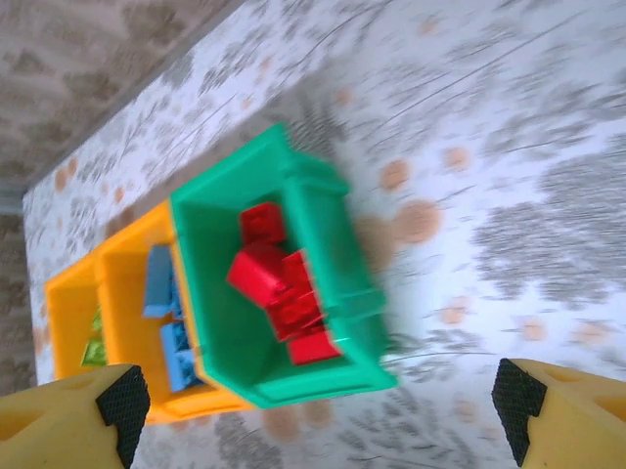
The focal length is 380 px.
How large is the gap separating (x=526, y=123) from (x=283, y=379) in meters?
0.235

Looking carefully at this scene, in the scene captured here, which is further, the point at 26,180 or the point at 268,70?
the point at 26,180

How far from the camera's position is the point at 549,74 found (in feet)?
0.747

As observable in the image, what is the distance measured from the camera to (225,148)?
1.256 ft

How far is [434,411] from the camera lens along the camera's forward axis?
0.259 m

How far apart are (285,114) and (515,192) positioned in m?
0.202

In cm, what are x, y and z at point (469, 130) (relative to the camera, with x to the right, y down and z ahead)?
(10.2, -6.9, 25.3)

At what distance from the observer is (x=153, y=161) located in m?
0.452

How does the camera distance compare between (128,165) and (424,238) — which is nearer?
(424,238)

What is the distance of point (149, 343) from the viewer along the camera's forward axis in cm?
36.4

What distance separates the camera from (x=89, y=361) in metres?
0.416

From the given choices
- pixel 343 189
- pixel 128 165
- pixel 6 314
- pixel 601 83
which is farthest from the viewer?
pixel 6 314

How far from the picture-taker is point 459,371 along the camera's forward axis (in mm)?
251

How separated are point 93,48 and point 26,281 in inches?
19.14

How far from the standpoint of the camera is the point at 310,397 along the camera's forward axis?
273mm

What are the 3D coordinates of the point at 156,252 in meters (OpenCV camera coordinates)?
(-0.155, 0.018, 0.368)

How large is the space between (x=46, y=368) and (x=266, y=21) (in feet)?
2.000

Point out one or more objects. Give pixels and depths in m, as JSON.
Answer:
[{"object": "green bin", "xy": [323, 381], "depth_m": 0.259}, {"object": "orange-yellow bin", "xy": [117, 264], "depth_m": 0.366}]
